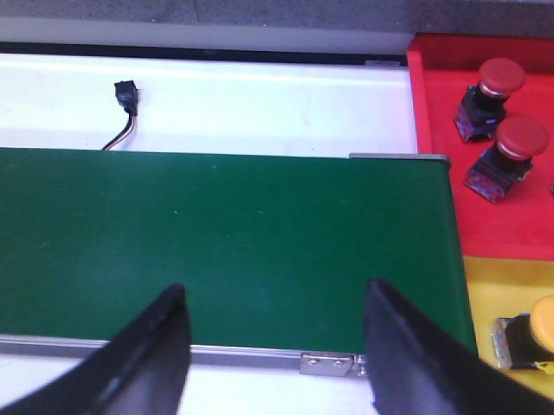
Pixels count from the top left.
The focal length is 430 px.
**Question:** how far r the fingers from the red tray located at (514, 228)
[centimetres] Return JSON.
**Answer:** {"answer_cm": 33.0}

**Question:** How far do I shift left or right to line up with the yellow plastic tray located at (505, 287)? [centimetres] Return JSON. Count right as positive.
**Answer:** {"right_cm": 18.3}

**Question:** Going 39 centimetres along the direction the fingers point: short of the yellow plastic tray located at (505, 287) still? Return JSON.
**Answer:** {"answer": false}

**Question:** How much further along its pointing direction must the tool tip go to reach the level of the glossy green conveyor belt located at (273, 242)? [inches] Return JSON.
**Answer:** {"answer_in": 6.9}

